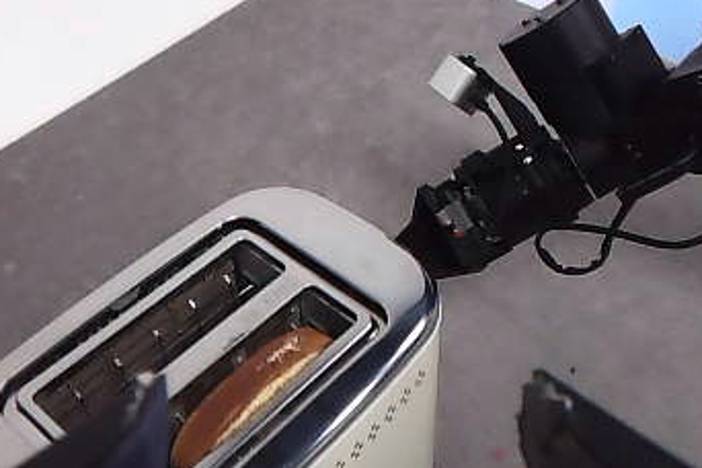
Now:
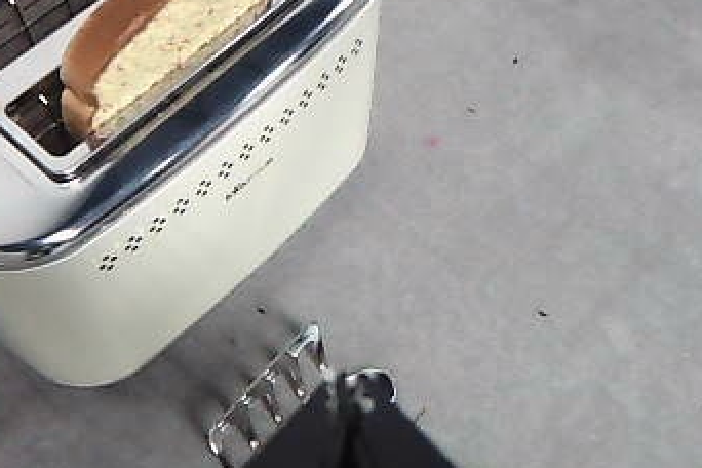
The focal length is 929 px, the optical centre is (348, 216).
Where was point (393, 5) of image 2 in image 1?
[451, 318]
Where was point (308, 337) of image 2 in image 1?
out of view
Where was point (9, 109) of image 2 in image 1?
hidden
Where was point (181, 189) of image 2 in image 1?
out of view
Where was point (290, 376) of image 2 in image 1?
out of view
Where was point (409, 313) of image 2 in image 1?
out of view
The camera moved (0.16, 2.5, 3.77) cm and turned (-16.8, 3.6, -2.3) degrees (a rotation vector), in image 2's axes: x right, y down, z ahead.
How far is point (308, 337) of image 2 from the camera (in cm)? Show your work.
Match in image 1: out of view, so can't triangulate
Estimated depth ~ 53.5 cm
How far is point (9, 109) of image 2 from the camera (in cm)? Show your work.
Match in image 1: hidden, so can't triangulate
Estimated depth ~ 39.9 cm
